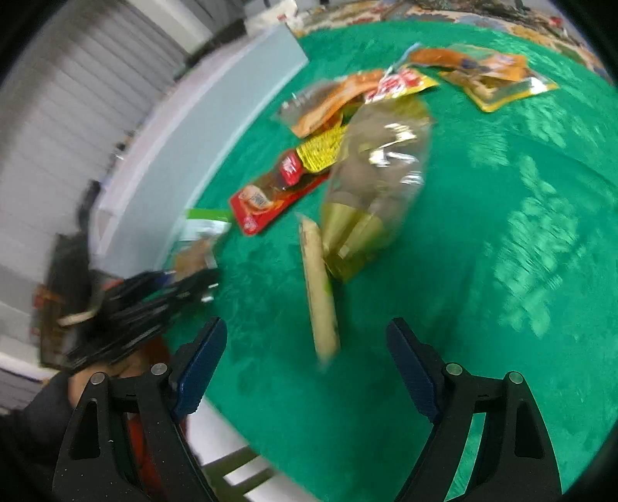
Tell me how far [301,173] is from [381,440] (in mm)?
218

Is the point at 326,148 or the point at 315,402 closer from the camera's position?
the point at 315,402

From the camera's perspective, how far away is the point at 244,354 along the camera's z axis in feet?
0.610

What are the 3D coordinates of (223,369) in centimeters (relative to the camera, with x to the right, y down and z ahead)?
(-7.5, 10.4, 19.1)

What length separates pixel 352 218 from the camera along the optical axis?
0.117m

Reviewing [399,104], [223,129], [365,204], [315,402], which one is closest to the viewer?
[365,204]

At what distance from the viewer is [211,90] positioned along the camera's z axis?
0.256 m

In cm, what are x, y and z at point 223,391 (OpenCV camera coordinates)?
(-7.5, 12.4, 18.3)

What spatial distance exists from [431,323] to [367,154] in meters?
0.108

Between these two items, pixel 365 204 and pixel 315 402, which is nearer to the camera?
pixel 365 204

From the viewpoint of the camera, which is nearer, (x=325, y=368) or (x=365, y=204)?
(x=365, y=204)

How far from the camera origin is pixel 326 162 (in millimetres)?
193

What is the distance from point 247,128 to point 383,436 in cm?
39.3

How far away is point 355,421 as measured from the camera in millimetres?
129

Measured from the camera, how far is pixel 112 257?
0.813 ft

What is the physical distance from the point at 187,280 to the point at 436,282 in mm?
208

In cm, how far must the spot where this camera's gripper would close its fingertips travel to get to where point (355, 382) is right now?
5.9

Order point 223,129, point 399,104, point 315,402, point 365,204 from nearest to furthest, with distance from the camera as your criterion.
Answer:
point 365,204 < point 315,402 < point 399,104 < point 223,129

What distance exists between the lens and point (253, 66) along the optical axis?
0.280 meters

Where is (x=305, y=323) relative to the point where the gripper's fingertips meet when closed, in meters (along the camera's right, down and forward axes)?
(-0.001, 0.014, 0.042)

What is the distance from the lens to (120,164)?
40.5 cm

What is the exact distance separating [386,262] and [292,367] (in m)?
0.102

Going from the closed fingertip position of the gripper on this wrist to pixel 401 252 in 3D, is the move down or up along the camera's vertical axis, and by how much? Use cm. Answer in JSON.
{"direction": "up", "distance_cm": 3.8}

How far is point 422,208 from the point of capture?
0.521ft

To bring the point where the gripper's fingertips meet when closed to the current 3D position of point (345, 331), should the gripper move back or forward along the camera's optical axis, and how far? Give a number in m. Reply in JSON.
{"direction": "forward", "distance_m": 0.027}

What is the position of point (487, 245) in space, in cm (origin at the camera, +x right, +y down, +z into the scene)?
(12.3, -0.7, 12.8)

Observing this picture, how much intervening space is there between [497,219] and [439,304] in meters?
0.076
